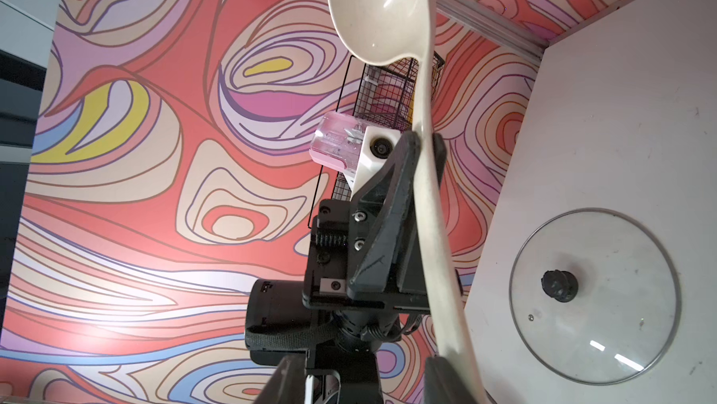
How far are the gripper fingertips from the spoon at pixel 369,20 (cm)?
Approximately 21.3 cm.
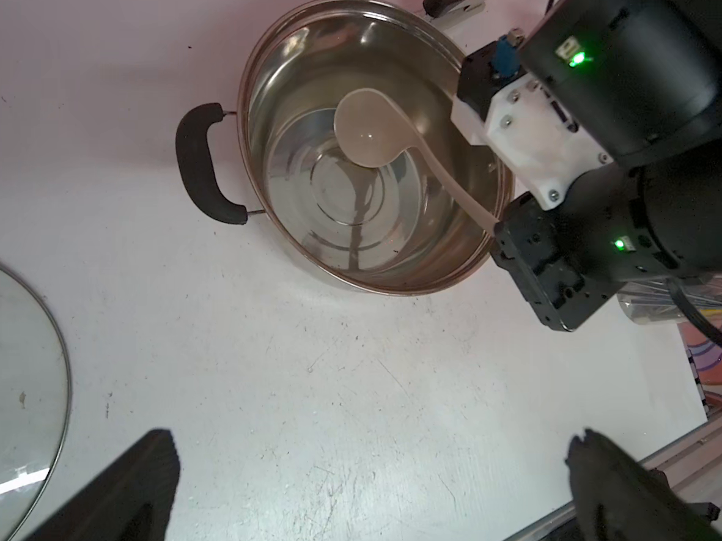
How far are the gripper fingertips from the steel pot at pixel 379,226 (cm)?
Approximately 36.7 cm.
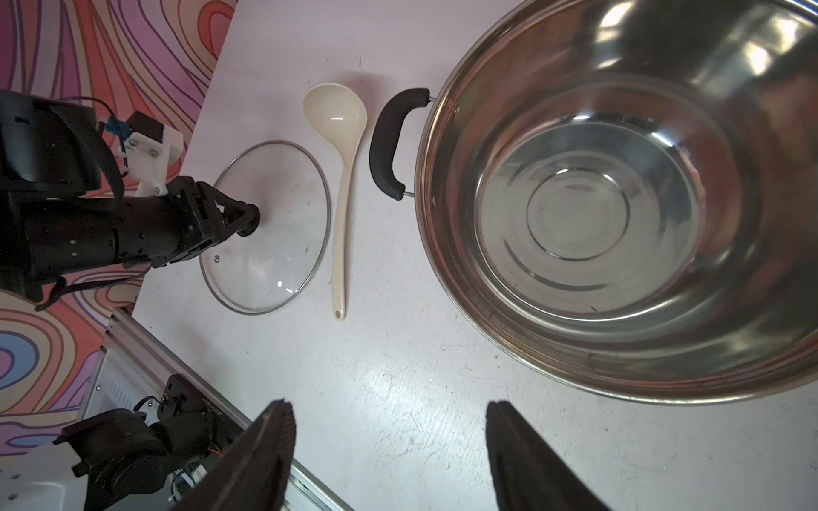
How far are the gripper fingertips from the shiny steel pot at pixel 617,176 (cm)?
Approximately 30.4 cm.
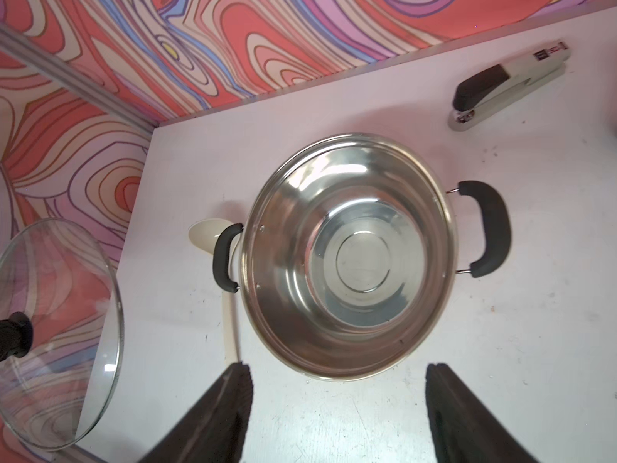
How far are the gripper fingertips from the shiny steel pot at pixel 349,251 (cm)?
Approximately 31.8 cm.
